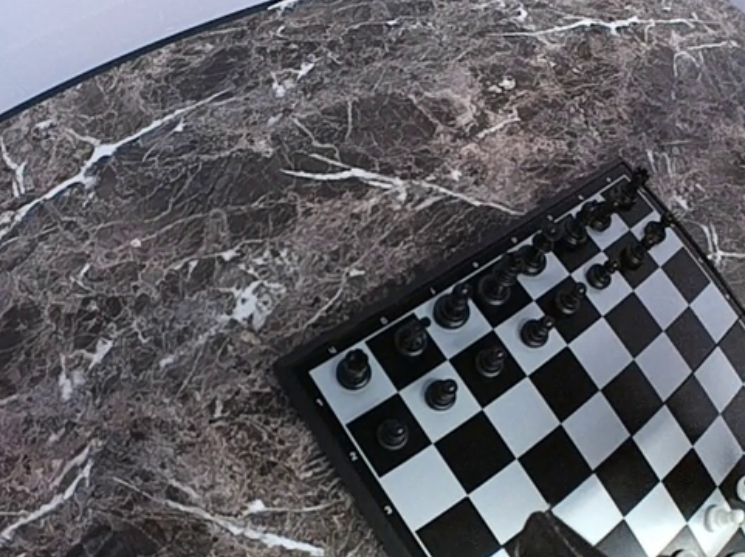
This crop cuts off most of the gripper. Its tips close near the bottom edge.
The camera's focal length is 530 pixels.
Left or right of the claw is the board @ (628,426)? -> It's right for the board @ (628,426).
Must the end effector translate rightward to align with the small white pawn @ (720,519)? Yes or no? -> yes
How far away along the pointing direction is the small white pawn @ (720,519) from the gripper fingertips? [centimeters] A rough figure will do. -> 8 cm ahead.
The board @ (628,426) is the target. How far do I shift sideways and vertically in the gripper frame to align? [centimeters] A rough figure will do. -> Shift 17 cm to the right and 9 cm down.
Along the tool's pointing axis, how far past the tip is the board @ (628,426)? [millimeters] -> 132 mm.
